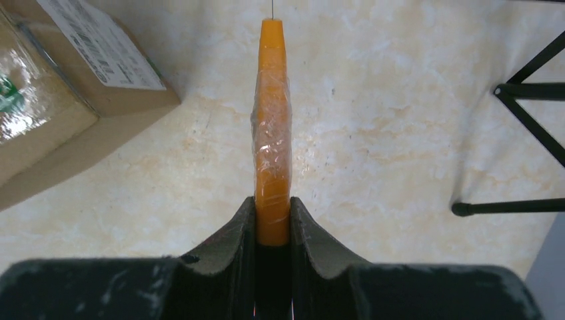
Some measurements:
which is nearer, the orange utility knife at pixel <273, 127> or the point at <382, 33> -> orange utility knife at pixel <273, 127>
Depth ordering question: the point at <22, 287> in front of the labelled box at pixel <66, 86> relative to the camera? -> Yes
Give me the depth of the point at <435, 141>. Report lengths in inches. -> 14.0
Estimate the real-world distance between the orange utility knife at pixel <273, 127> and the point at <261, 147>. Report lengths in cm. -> 1.0
